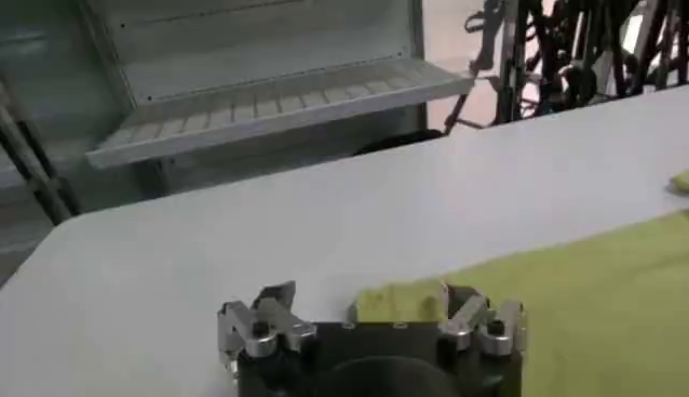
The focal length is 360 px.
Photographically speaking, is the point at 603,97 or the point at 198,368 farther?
the point at 603,97

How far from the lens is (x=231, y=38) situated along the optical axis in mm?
1036

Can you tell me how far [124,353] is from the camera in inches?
8.65

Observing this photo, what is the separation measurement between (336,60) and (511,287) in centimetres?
104.3

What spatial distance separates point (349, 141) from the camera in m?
1.229

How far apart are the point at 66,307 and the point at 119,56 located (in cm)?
96.4

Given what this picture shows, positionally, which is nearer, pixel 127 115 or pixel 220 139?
pixel 220 139

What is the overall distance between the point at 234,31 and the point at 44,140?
22.92 inches

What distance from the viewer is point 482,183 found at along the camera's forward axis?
343 millimetres

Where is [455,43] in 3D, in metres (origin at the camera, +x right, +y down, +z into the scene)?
(0.374, -0.522, 1.204)

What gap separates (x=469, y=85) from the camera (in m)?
0.892

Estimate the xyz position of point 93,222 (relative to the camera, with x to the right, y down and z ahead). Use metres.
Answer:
(-0.262, 0.025, 0.369)

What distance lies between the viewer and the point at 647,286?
21.3 centimetres

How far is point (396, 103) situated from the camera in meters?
0.876

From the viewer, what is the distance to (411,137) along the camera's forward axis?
1.049 meters

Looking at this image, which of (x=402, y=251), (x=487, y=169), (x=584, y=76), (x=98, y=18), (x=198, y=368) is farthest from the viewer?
(x=584, y=76)

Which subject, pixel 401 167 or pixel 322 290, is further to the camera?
pixel 401 167

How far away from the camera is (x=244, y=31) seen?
103.7 centimetres

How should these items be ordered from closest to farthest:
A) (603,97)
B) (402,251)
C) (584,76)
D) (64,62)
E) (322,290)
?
(322,290), (402,251), (64,62), (584,76), (603,97)

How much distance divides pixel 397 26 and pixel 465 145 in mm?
861

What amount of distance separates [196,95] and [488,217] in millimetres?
1001

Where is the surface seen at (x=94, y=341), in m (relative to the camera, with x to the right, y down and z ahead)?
(-0.164, 0.094, 0.231)

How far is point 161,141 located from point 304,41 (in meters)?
0.542
